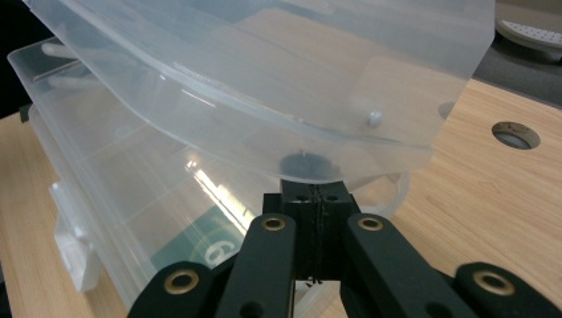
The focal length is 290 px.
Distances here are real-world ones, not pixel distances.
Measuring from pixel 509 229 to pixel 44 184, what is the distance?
0.506 meters

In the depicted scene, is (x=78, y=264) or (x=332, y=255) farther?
(x=78, y=264)

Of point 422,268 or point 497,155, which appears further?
point 497,155

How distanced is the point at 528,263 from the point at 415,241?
0.298 feet

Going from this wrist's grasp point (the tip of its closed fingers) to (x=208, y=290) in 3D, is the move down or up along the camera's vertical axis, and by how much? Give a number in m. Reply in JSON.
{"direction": "down", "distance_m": 0.018}

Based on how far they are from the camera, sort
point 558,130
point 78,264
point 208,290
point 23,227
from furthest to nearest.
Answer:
point 558,130, point 23,227, point 78,264, point 208,290

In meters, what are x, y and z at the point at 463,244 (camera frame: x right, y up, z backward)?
(0.167, -0.079, -0.262)

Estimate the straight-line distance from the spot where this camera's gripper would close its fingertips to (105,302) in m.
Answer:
0.242

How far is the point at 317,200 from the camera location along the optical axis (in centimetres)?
8.3

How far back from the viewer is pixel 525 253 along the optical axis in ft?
0.826

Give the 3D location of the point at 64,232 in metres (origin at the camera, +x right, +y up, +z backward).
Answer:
(-0.182, -0.062, -0.240)

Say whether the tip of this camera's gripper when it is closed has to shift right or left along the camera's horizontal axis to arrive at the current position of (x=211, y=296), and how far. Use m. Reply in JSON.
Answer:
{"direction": "left", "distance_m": 0.022}

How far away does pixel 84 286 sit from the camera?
0.678 feet

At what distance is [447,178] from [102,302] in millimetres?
358

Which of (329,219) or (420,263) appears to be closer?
(420,263)

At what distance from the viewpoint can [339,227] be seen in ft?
0.267

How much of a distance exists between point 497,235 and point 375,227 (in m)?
0.267

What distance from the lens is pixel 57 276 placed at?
0.267m

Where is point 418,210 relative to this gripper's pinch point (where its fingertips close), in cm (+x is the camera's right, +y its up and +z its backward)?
(12.9, -4.5, -17.6)

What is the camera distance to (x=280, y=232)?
0.226 feet

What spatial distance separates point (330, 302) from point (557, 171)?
0.286 meters

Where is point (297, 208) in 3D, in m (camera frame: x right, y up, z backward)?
(0.005, -0.014, -0.082)

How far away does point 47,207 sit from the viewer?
0.322 meters

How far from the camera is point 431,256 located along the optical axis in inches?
10.11

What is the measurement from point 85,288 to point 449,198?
33.3 cm

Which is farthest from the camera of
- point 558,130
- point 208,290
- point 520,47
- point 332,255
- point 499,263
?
point 520,47

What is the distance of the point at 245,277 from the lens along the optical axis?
54 mm
